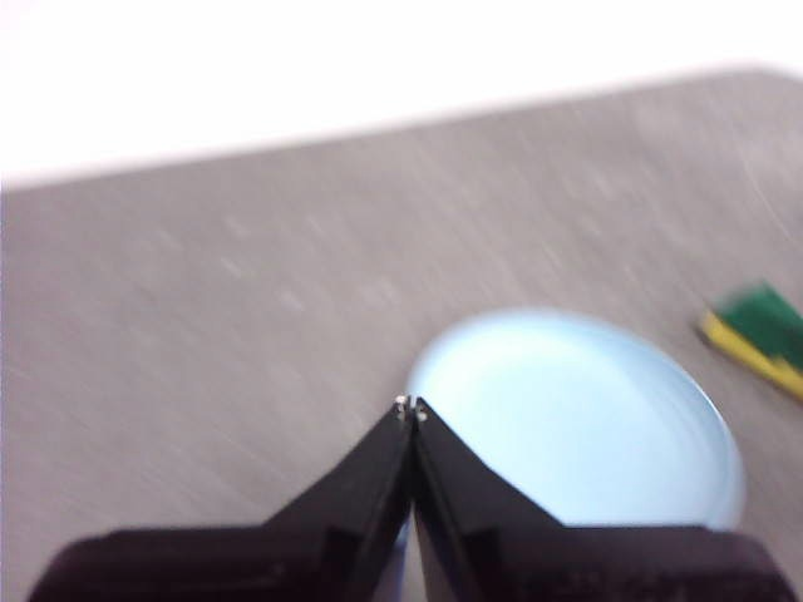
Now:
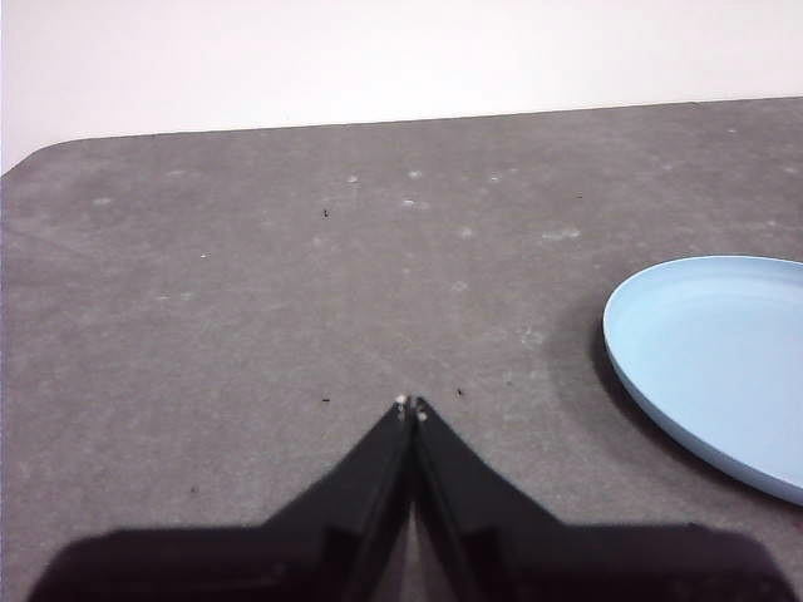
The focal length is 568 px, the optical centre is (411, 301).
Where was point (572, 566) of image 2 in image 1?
on the gripper
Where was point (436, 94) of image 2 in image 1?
[251, 124]
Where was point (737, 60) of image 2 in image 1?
[529, 72]
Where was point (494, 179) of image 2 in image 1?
[315, 226]
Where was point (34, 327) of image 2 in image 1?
out of view
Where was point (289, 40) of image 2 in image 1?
[79, 82]
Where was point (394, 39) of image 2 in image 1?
[197, 73]
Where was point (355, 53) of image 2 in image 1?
[157, 89]
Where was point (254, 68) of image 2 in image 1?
[43, 113]
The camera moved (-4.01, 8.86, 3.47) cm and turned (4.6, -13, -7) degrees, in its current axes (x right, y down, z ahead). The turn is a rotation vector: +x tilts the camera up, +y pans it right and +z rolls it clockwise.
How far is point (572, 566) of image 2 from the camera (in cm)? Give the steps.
Match in image 1: it moves with the camera, so can't triangulate
Estimated depth ~ 5.2 cm
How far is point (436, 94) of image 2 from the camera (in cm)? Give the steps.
Match in image 1: (251, 124)
Lens distortion: small
With the camera's turn undone = (251, 124) rotated by (-4.6, 13, 7) degrees = (404, 168)
Disparity in y = 168 - 94 = 74 px
Pixels from centre = 168 - 301 = -133 px
Depth = (focal length * move down - pixels from centre * move ahead) / disparity = (568 * 8.86 - (-133) * 3.47) / 74 = (5032.48 - (-461.51)) / 74 = 5493.99 / 74 = 74.2 cm
